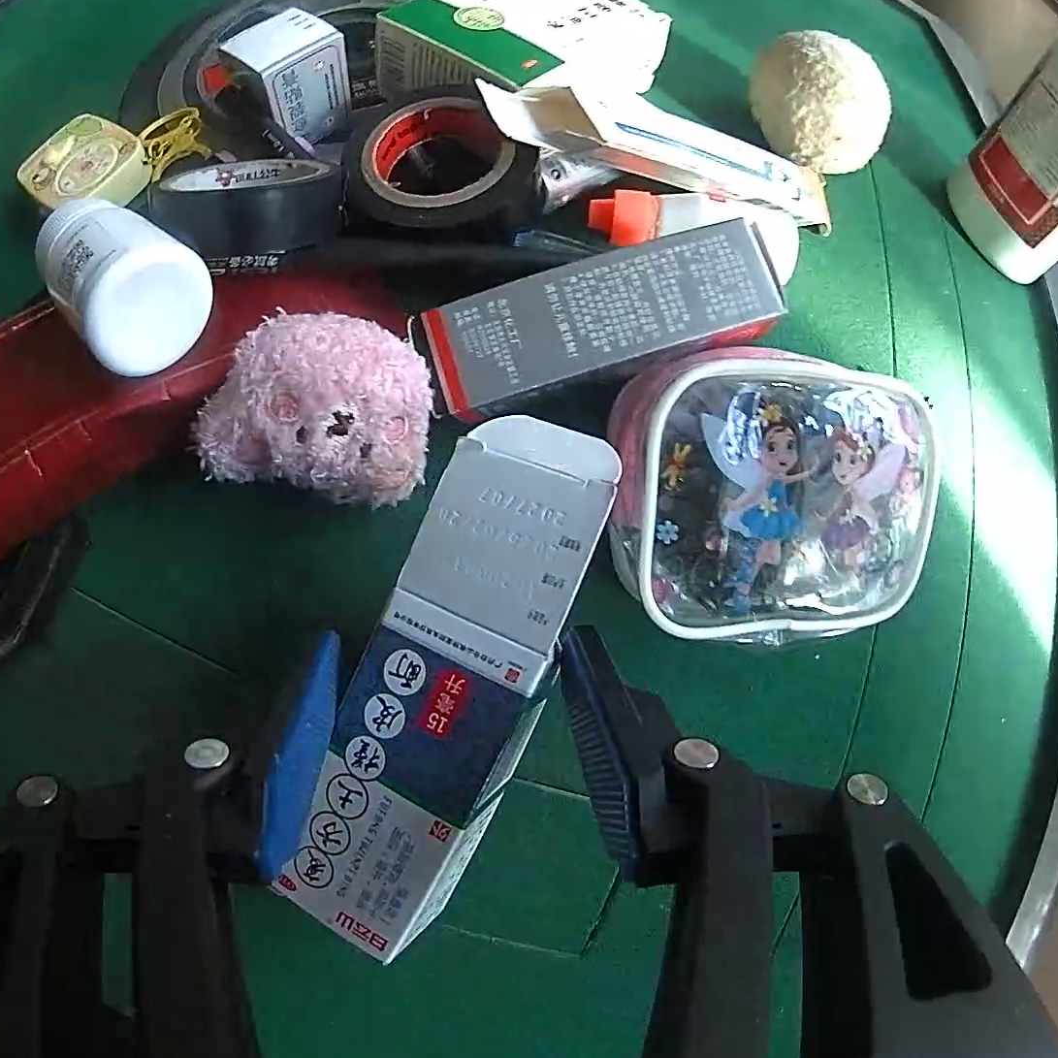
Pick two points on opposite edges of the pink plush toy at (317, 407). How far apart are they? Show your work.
True span ≈ 4.2 cm
Edge pixels: (301, 487), (336, 314)
Apparent span = √((336 − 301)² + (487 − 314)²) = 177 px
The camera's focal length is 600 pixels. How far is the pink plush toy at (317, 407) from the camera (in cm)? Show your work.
Distance = focal length × true span / apparent span = 600 × 4.2 / 177 = 14.2 cm
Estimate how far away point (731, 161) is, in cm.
16.9
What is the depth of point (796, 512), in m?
0.14
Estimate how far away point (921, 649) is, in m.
0.16
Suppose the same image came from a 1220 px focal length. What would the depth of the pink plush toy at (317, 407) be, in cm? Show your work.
Distance = focal length × true span / apparent span = 1220 × 4.2 / 177 = 28.9 cm
